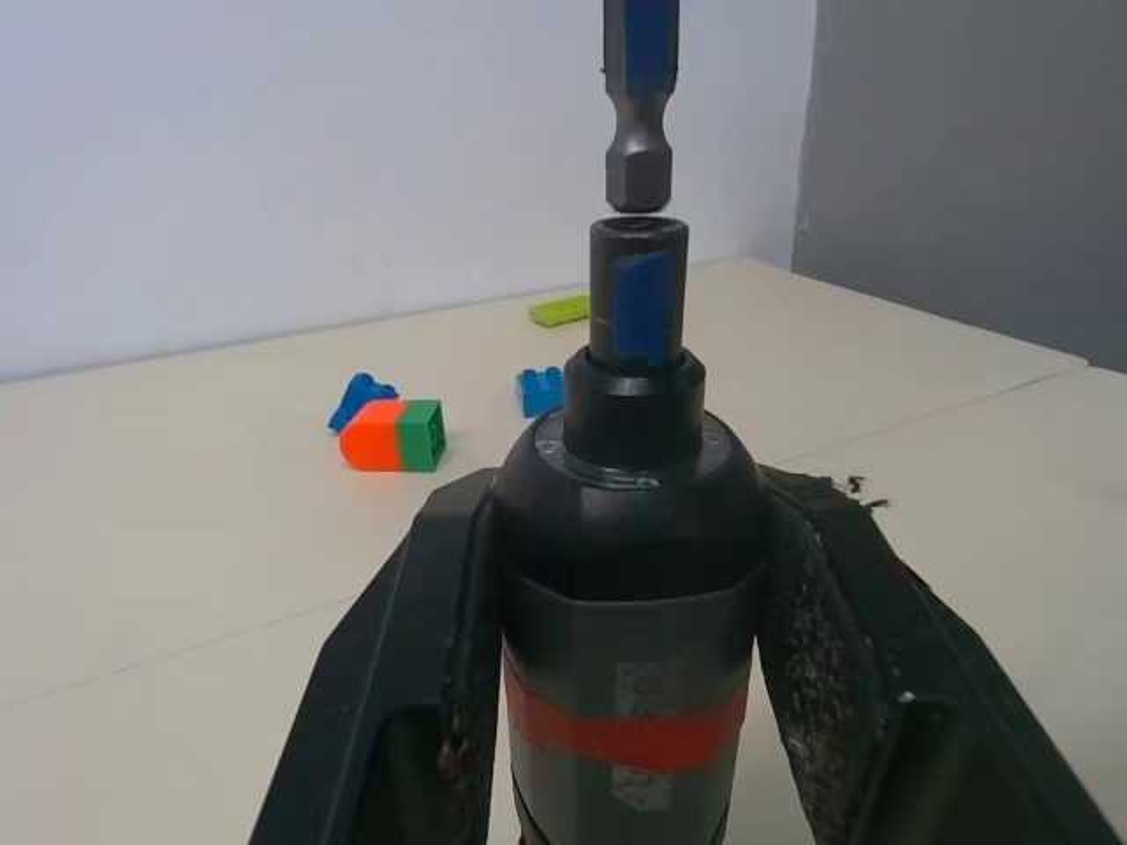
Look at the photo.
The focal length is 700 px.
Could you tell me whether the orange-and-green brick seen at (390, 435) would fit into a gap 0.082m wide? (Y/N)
Y
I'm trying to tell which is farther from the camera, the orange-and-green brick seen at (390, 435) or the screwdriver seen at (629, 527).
the orange-and-green brick
